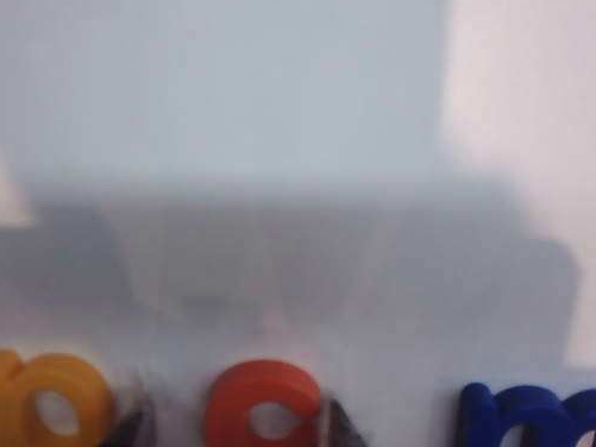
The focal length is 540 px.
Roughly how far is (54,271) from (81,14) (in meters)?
0.045

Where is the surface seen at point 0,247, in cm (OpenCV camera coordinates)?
(-5.3, 0.4, 9.7)

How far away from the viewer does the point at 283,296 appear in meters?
0.100

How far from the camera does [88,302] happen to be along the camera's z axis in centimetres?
10.1

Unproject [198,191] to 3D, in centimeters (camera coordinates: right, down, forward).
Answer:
(-1.7, -0.5, 9.3)

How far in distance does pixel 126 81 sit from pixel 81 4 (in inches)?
0.52

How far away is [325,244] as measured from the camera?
0.096 metres

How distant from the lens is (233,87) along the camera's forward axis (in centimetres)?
8.7

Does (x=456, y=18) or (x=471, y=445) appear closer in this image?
(x=456, y=18)

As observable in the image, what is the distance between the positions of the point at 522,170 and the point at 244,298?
53 millimetres

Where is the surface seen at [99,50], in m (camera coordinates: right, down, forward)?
(-0.032, -0.028, 0.085)

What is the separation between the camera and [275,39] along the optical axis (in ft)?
0.276

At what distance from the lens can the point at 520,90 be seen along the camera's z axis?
0.086 meters

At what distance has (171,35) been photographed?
8.4cm

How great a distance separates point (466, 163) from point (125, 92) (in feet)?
0.189

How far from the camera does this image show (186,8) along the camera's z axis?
0.083m

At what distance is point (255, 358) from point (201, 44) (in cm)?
5.8

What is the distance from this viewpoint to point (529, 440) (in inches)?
4.13
